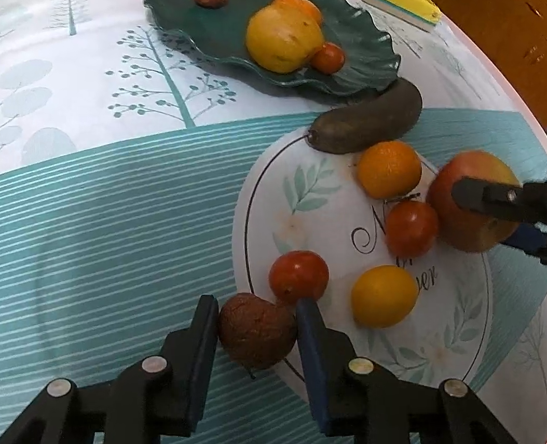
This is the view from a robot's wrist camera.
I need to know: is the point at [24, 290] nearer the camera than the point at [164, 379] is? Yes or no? No
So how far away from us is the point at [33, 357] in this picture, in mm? Around 101 mm
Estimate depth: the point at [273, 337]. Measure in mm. Around 107 mm
